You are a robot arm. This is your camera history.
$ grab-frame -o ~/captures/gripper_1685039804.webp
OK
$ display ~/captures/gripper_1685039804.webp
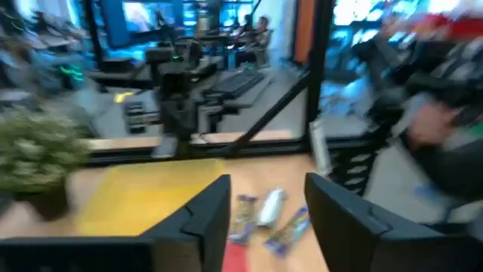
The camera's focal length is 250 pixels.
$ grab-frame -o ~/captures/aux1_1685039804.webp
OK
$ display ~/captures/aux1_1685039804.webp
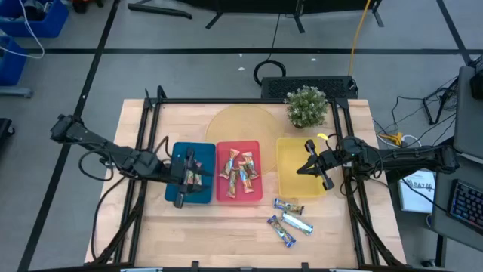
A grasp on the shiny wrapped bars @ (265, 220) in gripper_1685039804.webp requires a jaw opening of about 4.1 cm.
